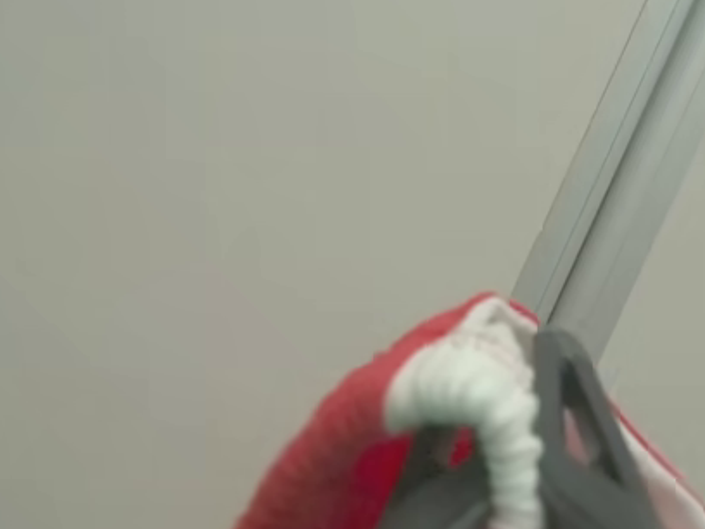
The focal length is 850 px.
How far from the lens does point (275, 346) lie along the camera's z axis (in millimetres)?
422

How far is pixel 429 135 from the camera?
428 mm

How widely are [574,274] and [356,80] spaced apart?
0.511 feet

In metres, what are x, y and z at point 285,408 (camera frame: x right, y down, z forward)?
(-0.031, 0.071, 0.428)

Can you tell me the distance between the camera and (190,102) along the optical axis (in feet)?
1.32

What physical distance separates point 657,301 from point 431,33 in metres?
0.19

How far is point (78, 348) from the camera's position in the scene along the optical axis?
0.40 m

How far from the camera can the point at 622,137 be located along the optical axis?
1.475 feet

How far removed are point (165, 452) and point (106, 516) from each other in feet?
0.12

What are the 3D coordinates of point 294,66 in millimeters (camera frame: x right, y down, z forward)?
(-25, -92, 410)

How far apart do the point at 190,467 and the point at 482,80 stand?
9.32 inches

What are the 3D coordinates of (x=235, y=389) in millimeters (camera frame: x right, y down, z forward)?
(-54, 60, 420)

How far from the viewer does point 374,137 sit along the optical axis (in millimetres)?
422

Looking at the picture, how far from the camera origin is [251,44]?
40.5 cm

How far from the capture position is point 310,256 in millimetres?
422

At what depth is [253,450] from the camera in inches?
16.75

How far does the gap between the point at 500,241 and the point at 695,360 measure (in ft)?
0.48

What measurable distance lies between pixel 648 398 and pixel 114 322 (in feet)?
0.93
